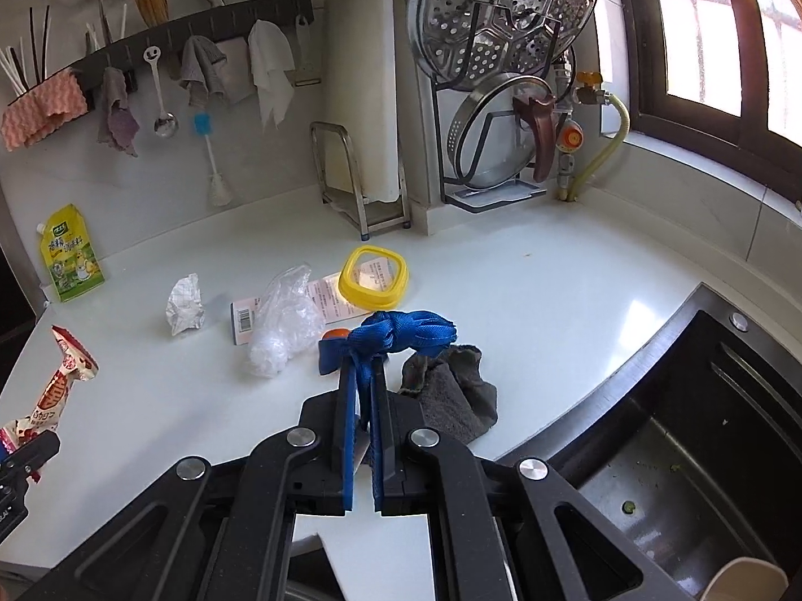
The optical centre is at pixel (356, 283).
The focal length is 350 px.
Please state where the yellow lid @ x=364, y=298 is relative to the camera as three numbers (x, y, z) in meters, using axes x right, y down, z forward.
(0.006, 0.009, 0.354)

